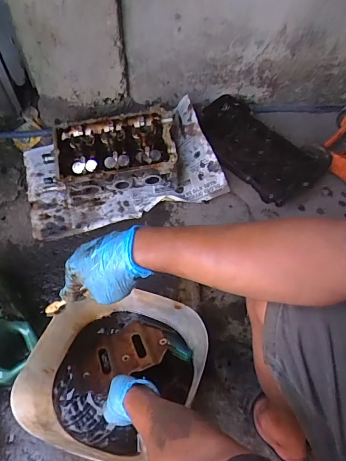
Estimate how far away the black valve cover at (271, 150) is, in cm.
100.0
